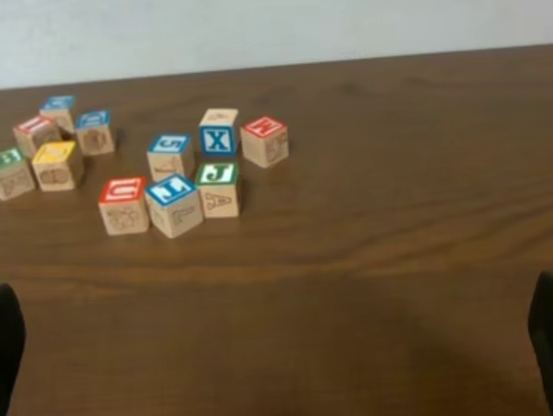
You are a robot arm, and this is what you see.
[request] How much space is there between your fingertips and the block seen at x=172, y=194?
[reply] 10.8 in
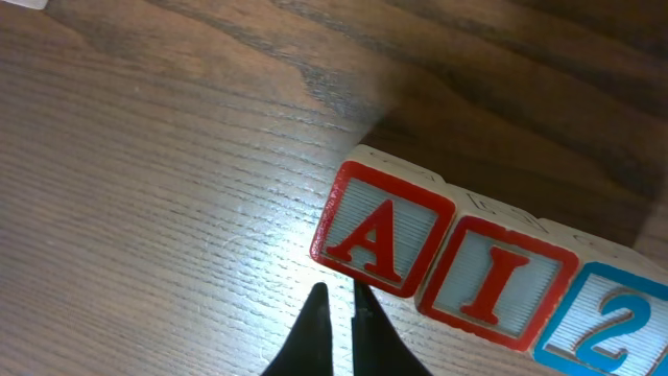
[request] How much space is there between your fingertips and the block seen at x=388, y=213?
[reply] 1.4 in
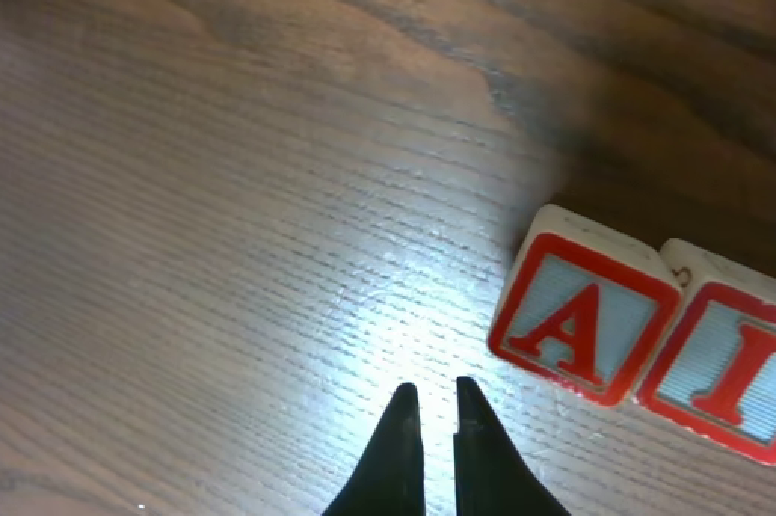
[request] How much space is there between your fingertips and the block seen at x=594, y=291?
[reply] 1.6 in
